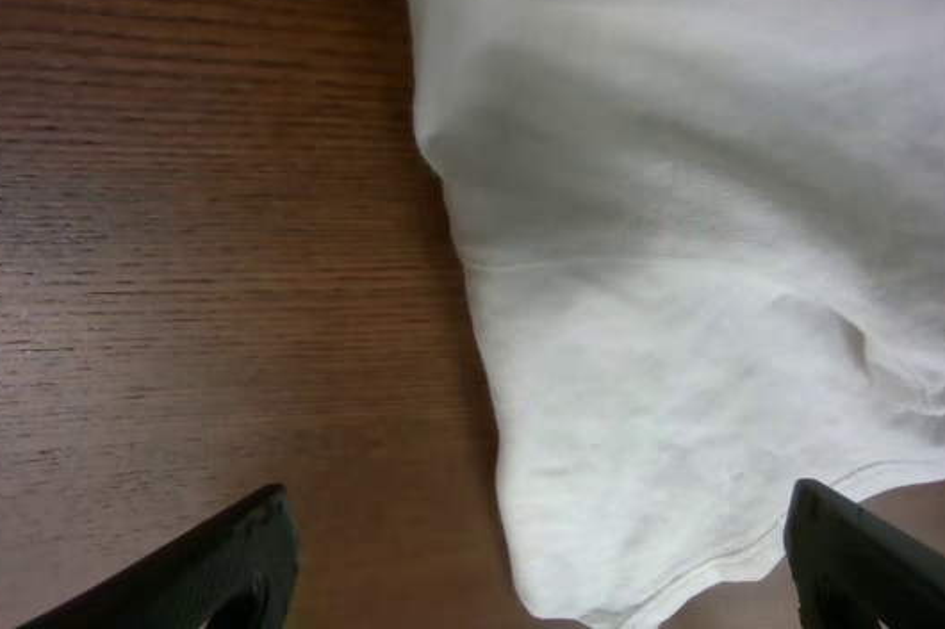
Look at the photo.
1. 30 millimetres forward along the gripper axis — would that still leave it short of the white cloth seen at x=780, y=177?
Yes.
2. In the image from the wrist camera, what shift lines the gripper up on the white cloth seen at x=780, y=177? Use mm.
It needs 52 millimetres right and 43 millimetres up.
